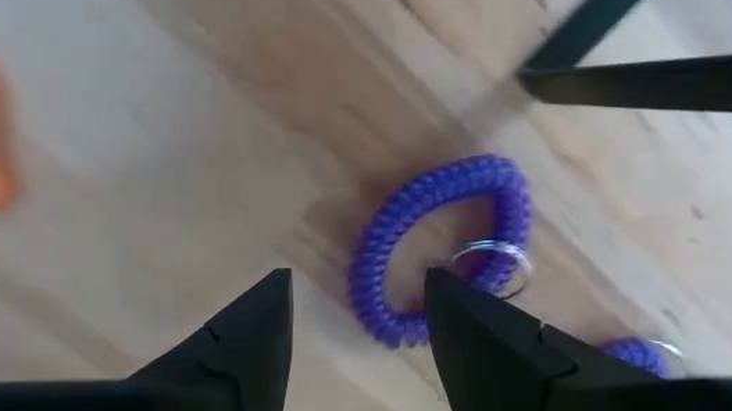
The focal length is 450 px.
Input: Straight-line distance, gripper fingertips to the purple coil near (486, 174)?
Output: Close to 46 mm.
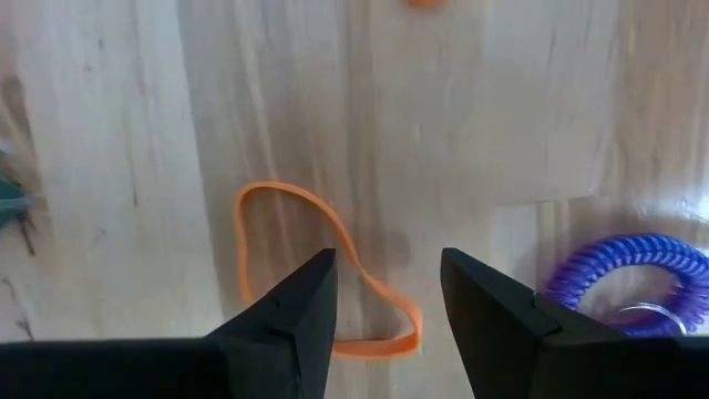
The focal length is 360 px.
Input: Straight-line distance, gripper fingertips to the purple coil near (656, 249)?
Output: Close to 91 mm.
